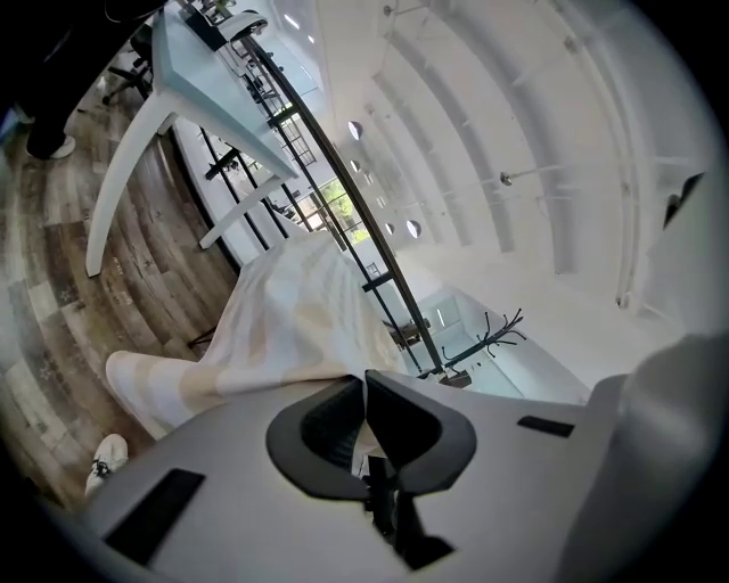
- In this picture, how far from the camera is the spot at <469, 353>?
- The z-distance from the camera to the spot at <469, 353> is 45.6 inches.
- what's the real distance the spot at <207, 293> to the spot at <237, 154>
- Going straight from the spot at <207, 293> to the spot at <237, 154> covers 38.0 inches.
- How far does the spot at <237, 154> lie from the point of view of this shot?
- The depth of the spot at <237, 154> is 33.5 inches.
